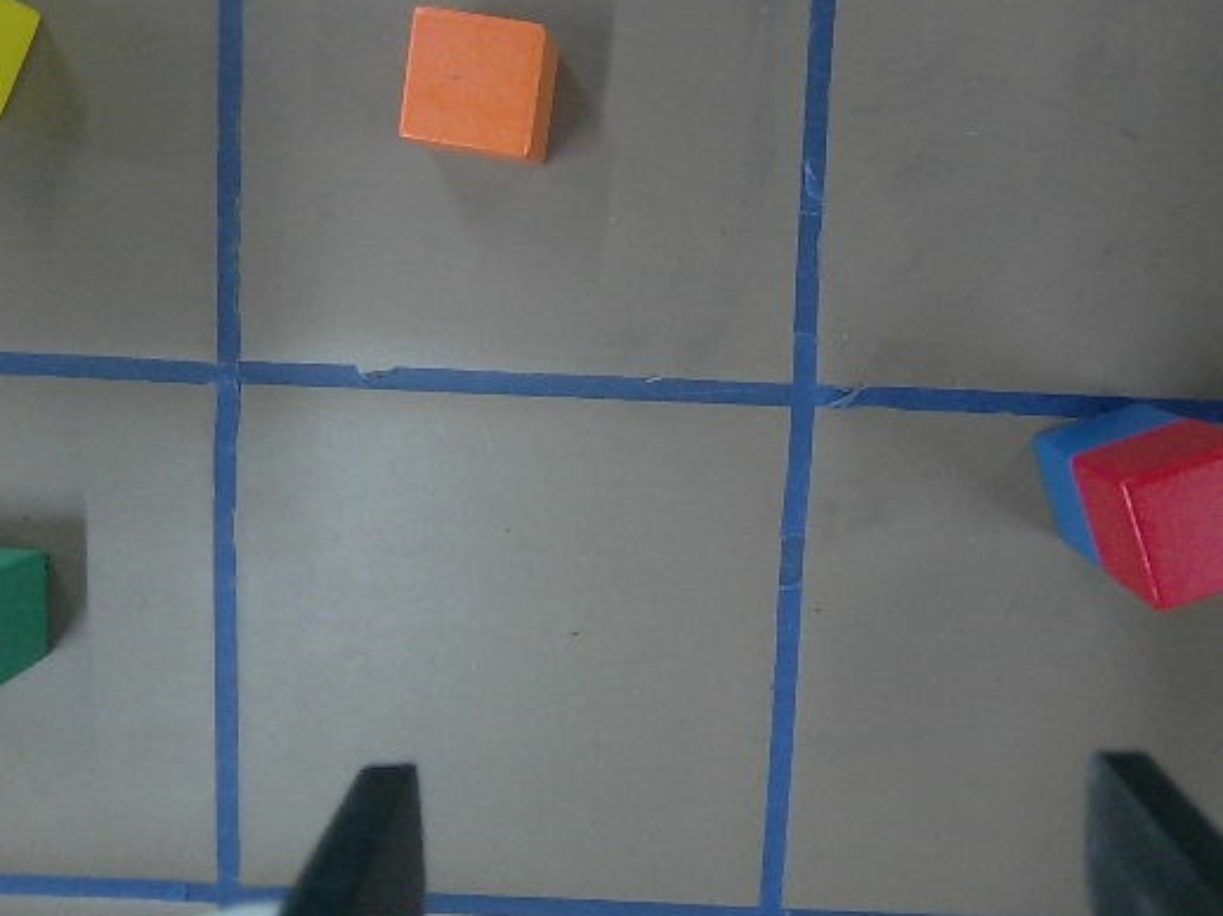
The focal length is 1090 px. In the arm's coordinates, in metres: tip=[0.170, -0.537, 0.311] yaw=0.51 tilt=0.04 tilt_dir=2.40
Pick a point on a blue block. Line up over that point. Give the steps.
Blue block: pixel (1073, 440)
Going straight down, the gripper lands at: (705, 480)
Gap right in the image ≈ 0.150 m
Gap up in the image ≈ 0.018 m
Image right, in the arm's axes = (cos(yaw), sin(yaw)) = (cos(0.51), sin(0.51)) = (0.873, 0.488)
Image up, in the arm's axes = (-sin(yaw), cos(yaw)) = (-0.488, 0.873)
Move = gap right × image right + gap up × image up = 0.150 × (0.873, 0.488) + 0.018 × (-0.488, 0.873) = (0.122, 0.089) m
New position = tip + move = (0.170, -0.537) + (0.122, 0.089) = (0.292, -0.448) m
Length of the move = √(0.122² + 0.089²) = 0.151 m
Lined up before moving (within 0.02 m)? 0.151 ≥ 0.02, so no
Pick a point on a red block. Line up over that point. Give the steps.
Red block: pixel (1176, 499)
Going straight down, the gripper lands at: (705, 480)
Gap right in the image ≈ 0.162 m
Gap up in the image ≈ 0.005 m
Image right, in the arm's axes = (cos(yaw), sin(yaw)) = (cos(0.51), sin(0.51)) = (0.873, 0.488)
Image up, in the arm's axes = (-sin(yaw), cos(yaw)) = (-0.488, 0.873)
Move = gap right × image right + gap up × image up = 0.162 × (0.873, 0.488) + 0.005 × (-0.488, 0.873) = (0.139, 0.083) m
New position = tip + move = (0.170, -0.537) + (0.139, 0.083) = (0.309, -0.454) m
Length of the move = √(0.139² + 0.083²) = 0.162 m
Lined up before moving (within 0.02 m)? 0.162 ≥ 0.02, so no
